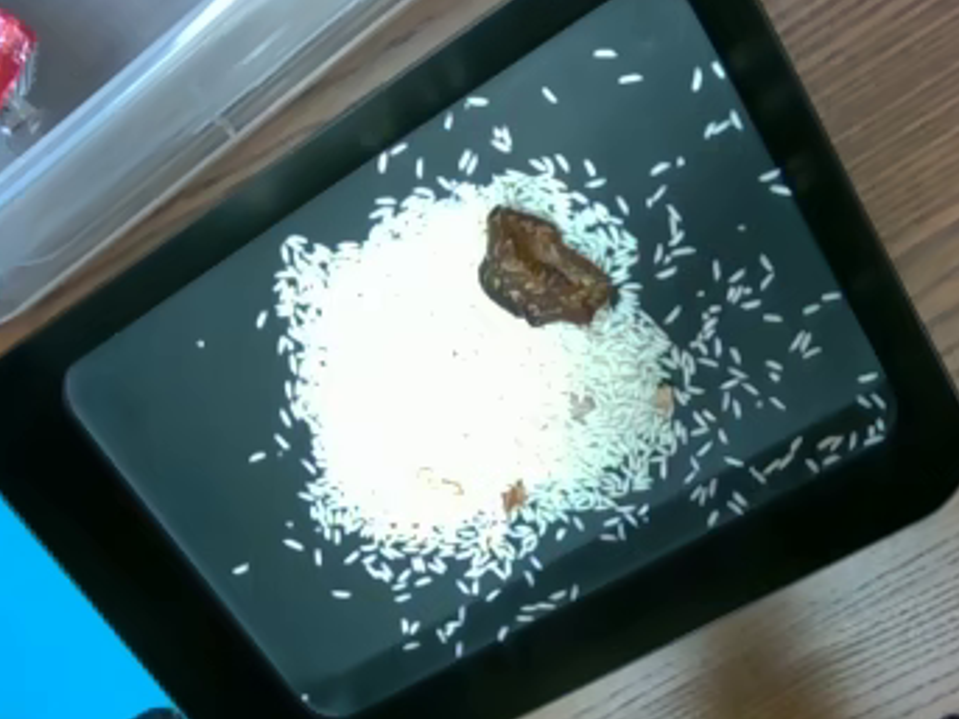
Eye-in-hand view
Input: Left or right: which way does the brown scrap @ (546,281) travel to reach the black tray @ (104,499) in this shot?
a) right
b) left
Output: b
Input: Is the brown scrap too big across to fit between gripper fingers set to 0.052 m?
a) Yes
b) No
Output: b
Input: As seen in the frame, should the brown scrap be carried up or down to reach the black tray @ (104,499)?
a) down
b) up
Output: a
